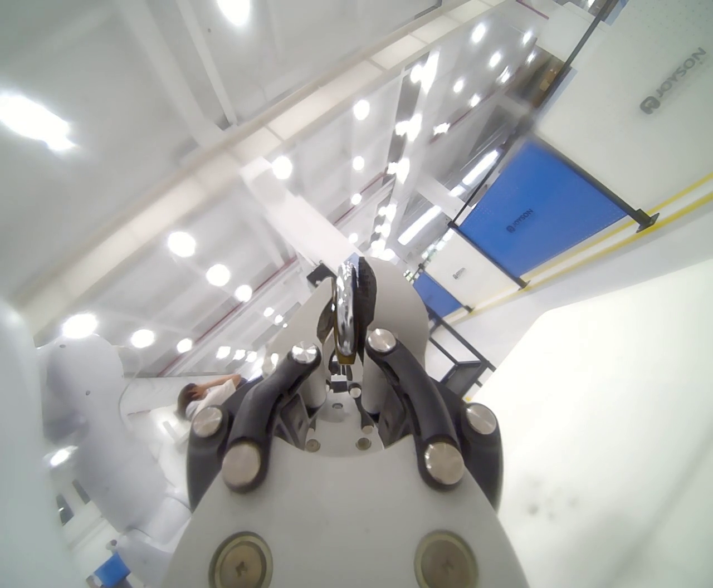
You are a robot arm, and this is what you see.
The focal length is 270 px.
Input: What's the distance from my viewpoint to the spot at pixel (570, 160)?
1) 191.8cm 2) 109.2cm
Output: 1)
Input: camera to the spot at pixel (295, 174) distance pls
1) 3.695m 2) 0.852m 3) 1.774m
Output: 1)
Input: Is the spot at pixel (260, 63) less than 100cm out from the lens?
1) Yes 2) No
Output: 2)
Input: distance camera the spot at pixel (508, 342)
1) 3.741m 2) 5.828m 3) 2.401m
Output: 3)
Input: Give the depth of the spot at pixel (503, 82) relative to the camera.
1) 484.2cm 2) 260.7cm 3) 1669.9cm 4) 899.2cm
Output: 1)
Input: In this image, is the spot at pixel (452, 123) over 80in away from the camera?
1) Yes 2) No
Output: 1)
